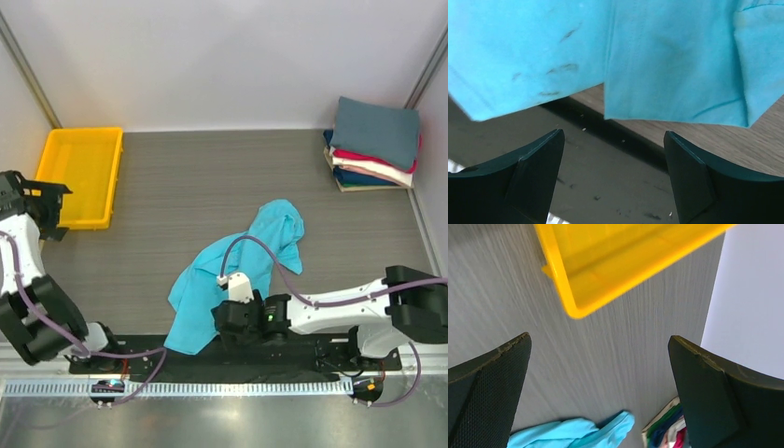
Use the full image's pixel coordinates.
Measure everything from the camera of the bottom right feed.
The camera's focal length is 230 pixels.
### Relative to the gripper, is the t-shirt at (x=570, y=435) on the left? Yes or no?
Yes.

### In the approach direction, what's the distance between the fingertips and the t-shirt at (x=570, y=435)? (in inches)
1.0 inches.

